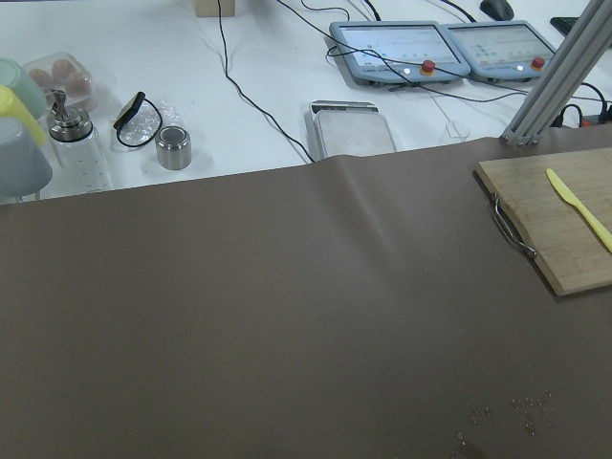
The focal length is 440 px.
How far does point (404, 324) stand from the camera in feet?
1.768

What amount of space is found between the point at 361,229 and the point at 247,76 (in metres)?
0.513

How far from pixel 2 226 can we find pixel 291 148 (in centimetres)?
48.2

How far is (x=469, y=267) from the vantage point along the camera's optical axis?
23.87 inches

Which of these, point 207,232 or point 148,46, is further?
point 148,46

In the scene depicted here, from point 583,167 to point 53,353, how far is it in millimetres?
819

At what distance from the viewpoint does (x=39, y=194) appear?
603 millimetres

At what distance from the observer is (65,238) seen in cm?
53.4

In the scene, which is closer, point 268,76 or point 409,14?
point 268,76

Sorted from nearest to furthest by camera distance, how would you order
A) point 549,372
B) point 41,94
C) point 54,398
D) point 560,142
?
point 54,398, point 549,372, point 41,94, point 560,142

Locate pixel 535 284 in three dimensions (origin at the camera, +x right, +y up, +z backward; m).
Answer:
(0.314, -0.072, -0.608)

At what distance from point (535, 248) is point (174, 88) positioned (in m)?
0.716

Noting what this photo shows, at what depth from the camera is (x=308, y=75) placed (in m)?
0.987

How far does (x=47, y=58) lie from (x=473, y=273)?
0.797 meters

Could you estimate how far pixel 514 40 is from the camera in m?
1.164

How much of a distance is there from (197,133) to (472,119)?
596 mm

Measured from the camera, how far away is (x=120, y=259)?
20.84 inches

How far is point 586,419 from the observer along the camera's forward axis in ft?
1.654

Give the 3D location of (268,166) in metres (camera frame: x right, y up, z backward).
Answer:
(-0.069, 0.118, -0.803)

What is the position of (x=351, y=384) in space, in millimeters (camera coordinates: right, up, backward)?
(49, -167, -485)

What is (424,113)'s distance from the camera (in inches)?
38.17

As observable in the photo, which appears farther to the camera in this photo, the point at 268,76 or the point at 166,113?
the point at 268,76

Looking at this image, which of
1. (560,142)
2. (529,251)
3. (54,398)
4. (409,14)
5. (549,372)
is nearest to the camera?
(54,398)
